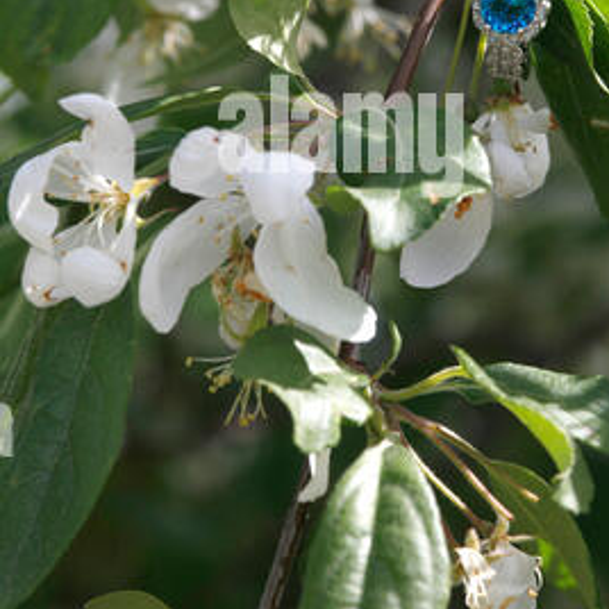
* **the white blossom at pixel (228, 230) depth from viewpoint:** 31.8 cm
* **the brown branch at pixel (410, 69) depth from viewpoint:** 31.6 cm
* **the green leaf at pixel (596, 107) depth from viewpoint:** 33.0 cm
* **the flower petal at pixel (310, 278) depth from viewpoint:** 30.1 cm
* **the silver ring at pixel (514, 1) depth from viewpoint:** 31.8 cm
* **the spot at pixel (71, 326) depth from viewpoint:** 33.0 cm
